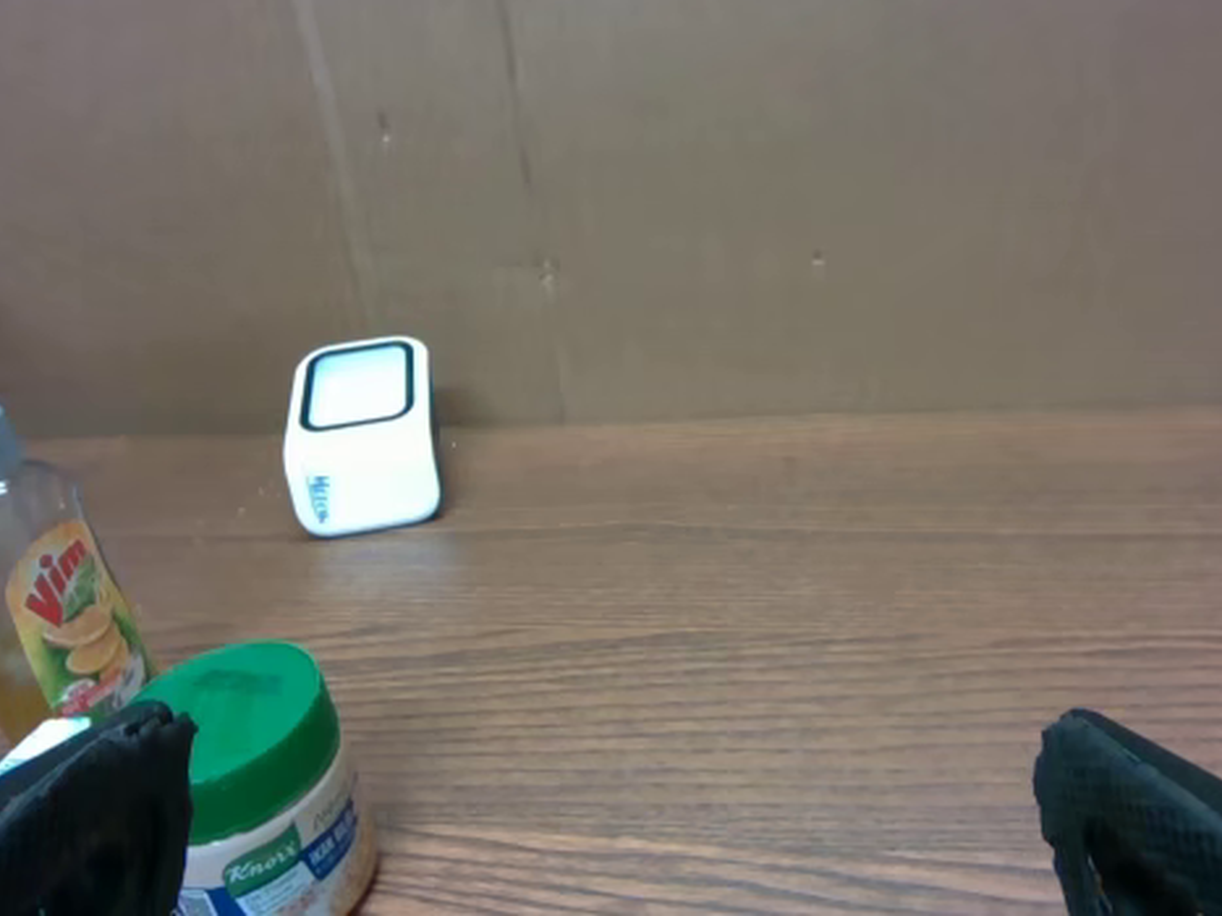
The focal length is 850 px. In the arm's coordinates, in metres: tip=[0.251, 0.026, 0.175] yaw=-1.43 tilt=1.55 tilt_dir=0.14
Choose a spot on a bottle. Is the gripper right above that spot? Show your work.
Bottle: pixel (35, 613)
Going straight down, the gripper lands: below the picture
Offset right in the picture ≈ -0.244 m
Offset up in the picture ≈ 0.193 m
Picture right, in the arm's axes = (cos(yaw), sin(yaw)) = (cos(-1.43), sin(-1.43)) = (0.140, -0.990)
Picture up, in the arm's axes = (-sin(yaw), cos(yaw)) = (0.990, 0.140)
Move = offset right * picture right + offset up * picture up = -0.244 * (0.140, -0.990) + 0.193 * (0.990, 0.140) = (0.157, 0.269) m
Goal = tip + move = (0.251, 0.026) + (0.157, 0.269) = (0.408, 0.295) m
Distance to move = sqrt(0.157^2 + 0.269^2) = 0.311 m
Lined up (within 0.02 m)? 0.311 >= 0.02, so no
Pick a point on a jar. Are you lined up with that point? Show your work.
Jar: pixel (281, 859)
Going straight down, the gripper lands: below the picture
Offset right in the picture ≈ -0.124 m
Offset up in the picture ≈ 0.107 m
Picture right, in the arm's axes = (cos(yaw), sin(yaw)) = (cos(-1.43), sin(-1.43)) = (0.140, -0.990)
Picture up, in the arm's axes = (-sin(yaw), cos(yaw)) = (0.990, 0.140)
Move = offset right * picture right + offset up * picture up = -0.124 * (0.140, -0.990) + 0.107 * (0.990, 0.140) = (0.089, 0.138) m
Goal = tip + move = (0.251, 0.026) + (0.089, 0.138) = (0.340, 0.164) m
Distance to move = sqrt(0.089^2 + 0.138^2) = 0.164 m
Lined up (within 0.02 m)? 0.164 >= 0.02, so no
